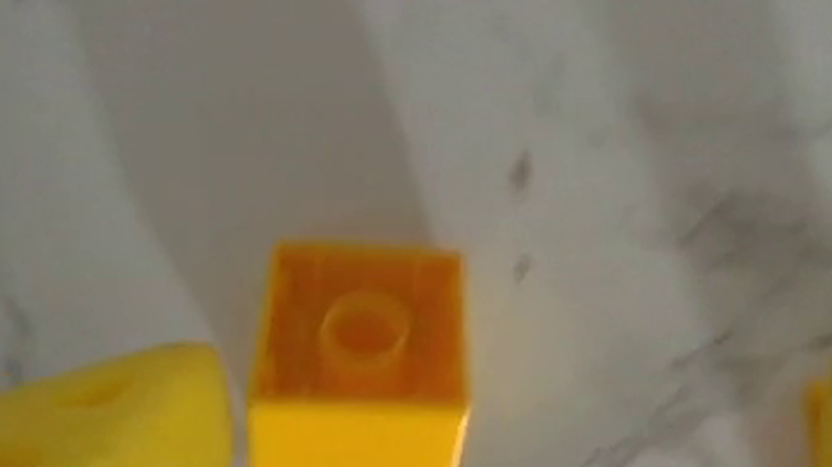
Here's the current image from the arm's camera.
(1) Give the along-axis distance from the fingertip plane to the small yellow brick @ (360, 370).
[A] 96 millimeters
[B] 21 millimeters
[C] 35 millimeters
[D] 58 millimeters
Solution: C
(2) By how much, and which way, is the small yellow brick @ (360, 370) off to the side of the gripper?
[A] 25 millimeters to the right
[B] 25 millimeters to the left
Solution: B
